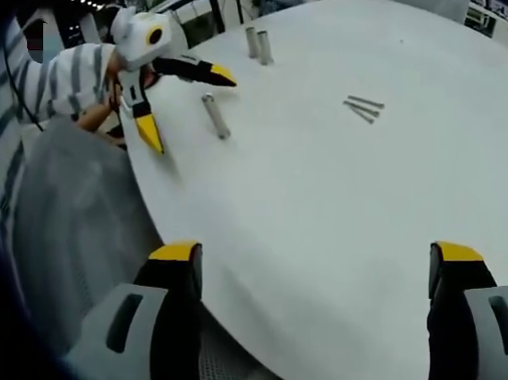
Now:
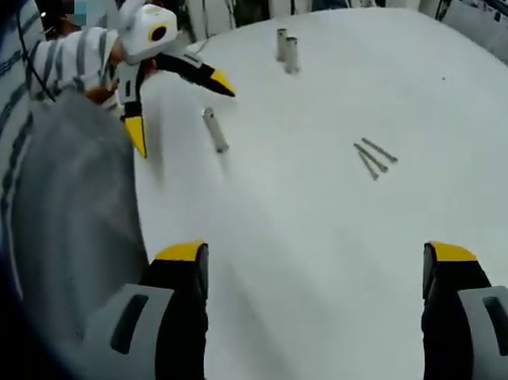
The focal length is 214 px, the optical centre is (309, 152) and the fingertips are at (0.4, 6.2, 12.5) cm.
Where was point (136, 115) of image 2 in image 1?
[146, 114]
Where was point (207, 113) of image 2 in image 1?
[208, 98]
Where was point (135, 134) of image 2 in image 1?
[148, 131]
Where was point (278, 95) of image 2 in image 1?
[262, 83]
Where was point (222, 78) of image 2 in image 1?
[222, 70]
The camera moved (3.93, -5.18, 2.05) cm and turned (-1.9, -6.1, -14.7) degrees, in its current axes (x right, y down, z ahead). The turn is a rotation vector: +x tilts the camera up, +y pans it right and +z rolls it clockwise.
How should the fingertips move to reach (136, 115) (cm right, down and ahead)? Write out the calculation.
In image 1: (146, 114)
Lens distortion: too large to triangulate
Estimated depth: about 17.8 cm
Right of the camera: about -19.4 cm
Down from the camera: about -4.1 cm
Offset = (right, down, depth) - fingertips = (-19.4, -4.1, 17.8) - (0.4, 6.2, 12.5) = (-19.8, -10.3, 5.3) cm
Between the fingers? no
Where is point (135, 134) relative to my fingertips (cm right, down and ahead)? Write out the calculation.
In image 1: (148, 131)
Lens distortion: too large to triangulate
Estimated depth: about 17.2 cm
Right of the camera: about -18.7 cm
Down from the camera: about -1.9 cm
Offset = (right, down, depth) - fingertips = (-18.7, -1.9, 17.2) - (0.4, 6.2, 12.5) = (-19.1, -8.1, 4.7) cm
Between the fingers? no
